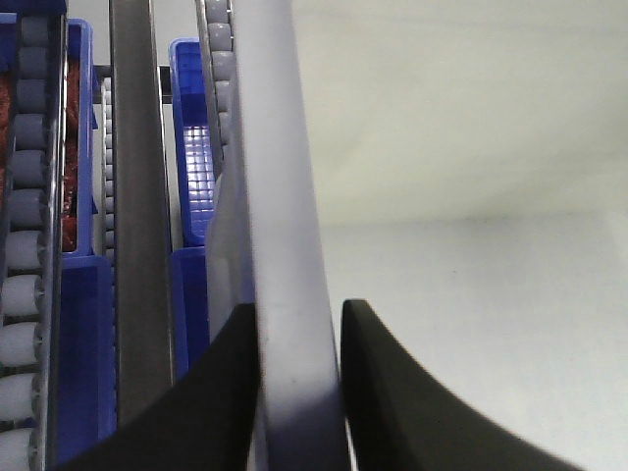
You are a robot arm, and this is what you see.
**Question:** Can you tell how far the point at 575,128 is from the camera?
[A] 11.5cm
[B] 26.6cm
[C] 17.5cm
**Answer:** [B]

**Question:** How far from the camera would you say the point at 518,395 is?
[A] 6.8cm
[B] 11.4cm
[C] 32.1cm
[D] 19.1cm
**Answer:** [C]

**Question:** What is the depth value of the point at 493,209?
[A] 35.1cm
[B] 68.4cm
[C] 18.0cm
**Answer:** [A]

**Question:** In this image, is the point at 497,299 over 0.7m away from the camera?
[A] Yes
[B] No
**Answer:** [B]

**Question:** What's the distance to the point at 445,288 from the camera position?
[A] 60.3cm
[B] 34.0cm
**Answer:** [B]

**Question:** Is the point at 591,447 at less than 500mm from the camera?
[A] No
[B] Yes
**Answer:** [B]

